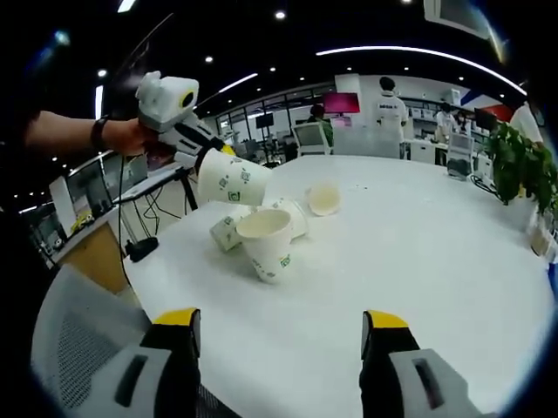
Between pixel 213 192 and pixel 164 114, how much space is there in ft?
0.410

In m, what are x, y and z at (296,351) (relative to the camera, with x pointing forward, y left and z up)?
(0.165, -0.018, -0.139)

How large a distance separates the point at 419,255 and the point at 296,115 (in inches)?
217.99

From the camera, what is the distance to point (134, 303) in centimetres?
23.7

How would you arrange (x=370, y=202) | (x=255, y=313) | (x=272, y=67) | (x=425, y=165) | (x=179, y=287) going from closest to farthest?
(x=255, y=313) → (x=179, y=287) → (x=370, y=202) → (x=425, y=165) → (x=272, y=67)

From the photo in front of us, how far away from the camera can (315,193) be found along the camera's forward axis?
0.414 m

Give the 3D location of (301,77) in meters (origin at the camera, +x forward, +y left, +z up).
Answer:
(3.851, -0.601, 4.053)

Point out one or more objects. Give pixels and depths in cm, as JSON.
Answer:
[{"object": "white table", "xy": [418, 252], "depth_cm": 25.1}]

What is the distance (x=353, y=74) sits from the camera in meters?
3.268

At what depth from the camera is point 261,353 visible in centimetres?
16.7

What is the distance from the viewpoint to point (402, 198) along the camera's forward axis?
1.437 ft

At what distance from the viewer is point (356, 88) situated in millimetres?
3414

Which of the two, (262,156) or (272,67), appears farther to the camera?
(262,156)

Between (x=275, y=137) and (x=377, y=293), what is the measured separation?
521.4 centimetres

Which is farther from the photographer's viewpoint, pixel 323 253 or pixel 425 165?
pixel 425 165

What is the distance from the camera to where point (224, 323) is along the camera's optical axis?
0.686ft

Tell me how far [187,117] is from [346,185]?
0.509 metres

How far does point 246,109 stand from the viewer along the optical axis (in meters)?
4.890
